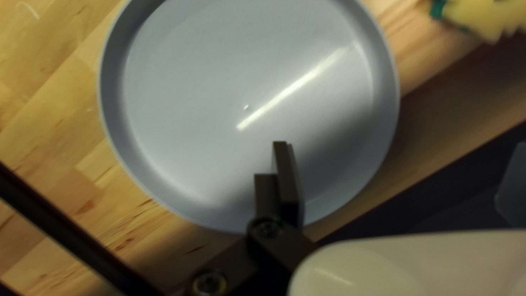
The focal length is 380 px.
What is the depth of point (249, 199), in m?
0.377
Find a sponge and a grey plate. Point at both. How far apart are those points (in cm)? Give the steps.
Sponge: at (510, 0), depth ≈ 24.8 cm
Grey plate: at (226, 79), depth ≈ 32.3 cm
Gap across the image ≈ 19.4 cm
Depth gap = 32.3 - 24.8 = 7.5 cm
Distance = √(gap across the image² + depth gap²) = √(19.4² + 7.5²) = 20.8 cm
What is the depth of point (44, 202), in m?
0.403
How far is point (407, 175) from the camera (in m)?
0.353
